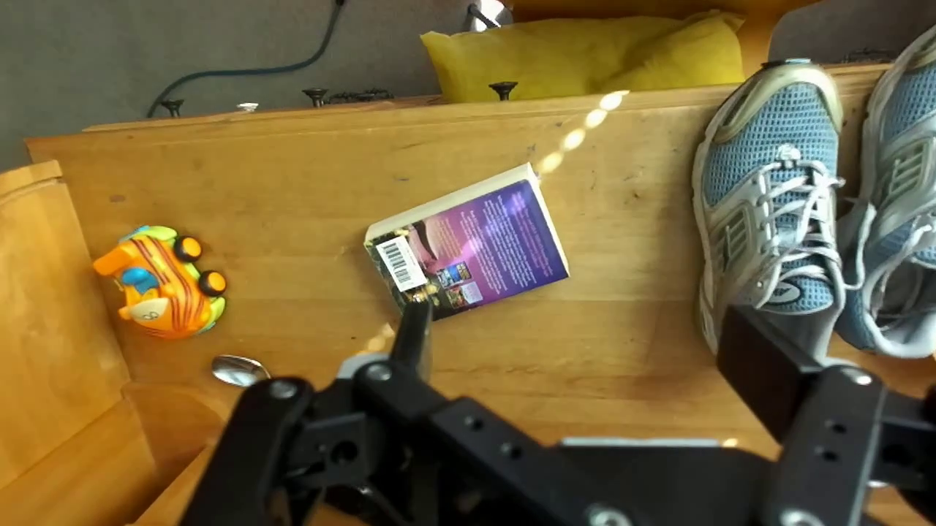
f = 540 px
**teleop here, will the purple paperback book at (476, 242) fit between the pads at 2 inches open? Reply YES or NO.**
NO

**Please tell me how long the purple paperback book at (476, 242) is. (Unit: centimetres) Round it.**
about 17 centimetres

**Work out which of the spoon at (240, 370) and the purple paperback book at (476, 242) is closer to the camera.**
the purple paperback book

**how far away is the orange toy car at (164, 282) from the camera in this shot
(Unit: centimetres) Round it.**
about 54 centimetres

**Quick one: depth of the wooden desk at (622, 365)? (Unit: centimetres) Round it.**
about 55 centimetres

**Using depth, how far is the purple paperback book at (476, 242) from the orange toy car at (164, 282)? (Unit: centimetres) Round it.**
about 32 centimetres

